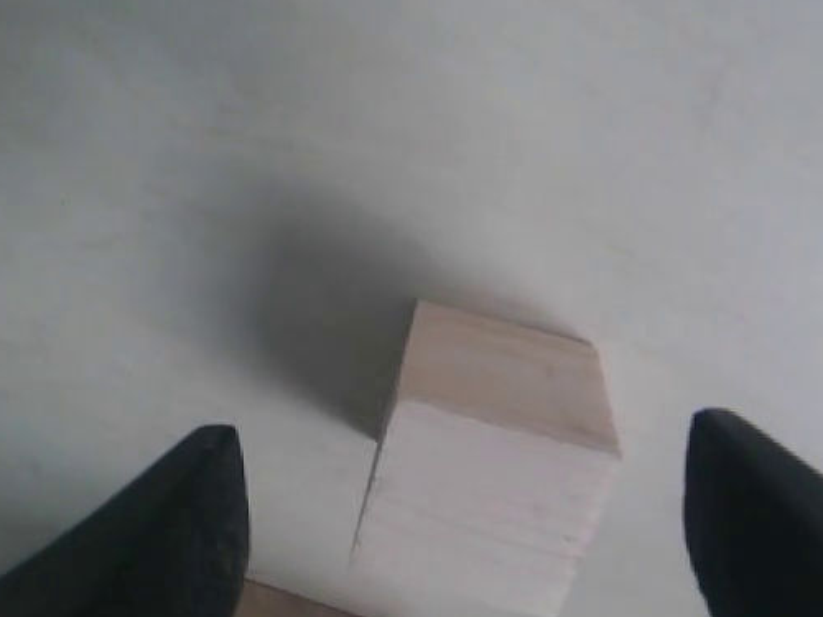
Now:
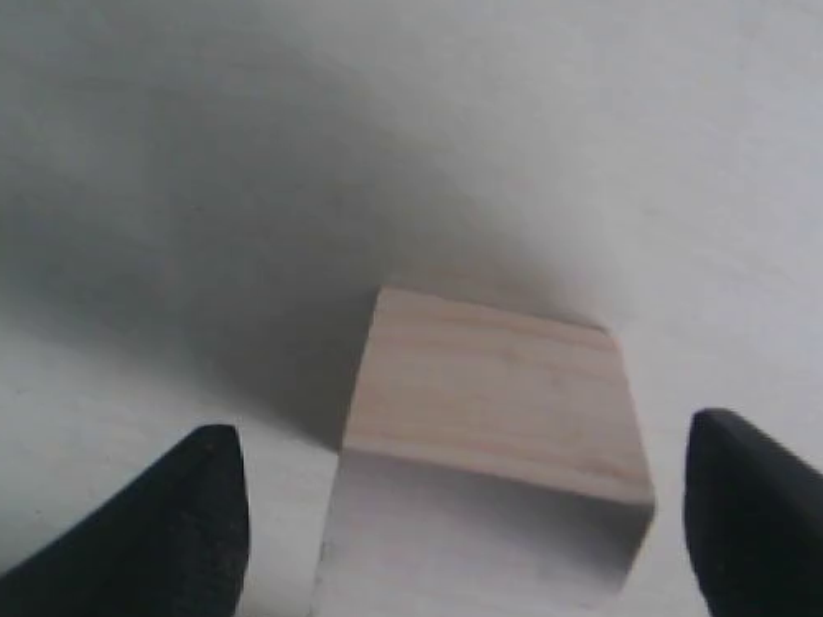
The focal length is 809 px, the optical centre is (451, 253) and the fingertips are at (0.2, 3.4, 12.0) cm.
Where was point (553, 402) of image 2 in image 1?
[548, 386]
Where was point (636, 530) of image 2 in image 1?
[608, 472]
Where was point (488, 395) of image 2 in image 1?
[499, 378]
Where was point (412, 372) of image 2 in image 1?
[444, 358]
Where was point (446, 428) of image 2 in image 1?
[471, 395]
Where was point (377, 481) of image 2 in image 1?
[421, 427]
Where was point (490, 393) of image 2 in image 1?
[501, 376]
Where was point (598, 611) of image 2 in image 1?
[578, 541]
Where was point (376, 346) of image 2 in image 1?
[416, 339]
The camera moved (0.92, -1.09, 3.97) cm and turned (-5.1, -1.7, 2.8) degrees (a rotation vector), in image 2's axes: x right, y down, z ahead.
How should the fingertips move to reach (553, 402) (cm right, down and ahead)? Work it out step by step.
Match in image 1: (548, 386)
Lens distortion: small
Corrected for the turn = (548, 386) rotated by (5.1, 1.7, -2.8) degrees = (576, 308)
Disparity in y = 308 - 402 = -94 px
Pixels from centre = 308 - 253 = 55 px
Depth = (focal length · move down - pixels from centre · move ahead) / disparity = (809 · (-1.09) - 55 · 3.97) / (-94) = (-881.81 - 218.35) / (-94) = -1100.16 / (-94) = 11.7 cm
Right of the camera = (x - centre x) · depth / focal length = (553 - 451) · 11.7 / 809 = 1.5 cm
Down from the camera = (y - centre y) · depth / focal length = (402 - 253) · 11.7 / 809 = 2.2 cm
Offset = (right, down, depth) - fingertips = (1.5, 2.2, 11.7) - (0.2, 3.4, 12.0) = (1.3, -1.2, -0.3) cm
Would the fingertips close on that exact spot? maybe
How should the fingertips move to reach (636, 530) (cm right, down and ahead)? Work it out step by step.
Match in image 1: (608, 472)
Lens distortion: small
Corrected for the turn = (608, 472) rotated by (5.1, 1.7, -2.8) degrees = (638, 389)
Disparity in y = 389 - 530 = -141 px
Pixels from centre = 389 - 253 = 136 px
Depth = (focal length · move down - pixels from centre · move ahead) / disparity = (809 · (-1.09) - 136 · 3.97) / (-141) = (-881.81 - 539.92) / (-141) = -1421.73 / (-141) = 10.1 cm
Right of the camera = (x - centre x) · depth / focal length = (636 - 451) · 10.1 / 809 = 2.3 cm
Down from the camera = (y - centre y) · depth / focal length = (530 - 253) · 10.1 / 809 = 3.5 cm
Offset = (right, down, depth) - fingertips = (2.3, 3.5, 10.1) - (0.2, 3.4, 12.0) = (2.1, 0.1, -1.9) cm
Would the fingertips close on that exact spot? maybe
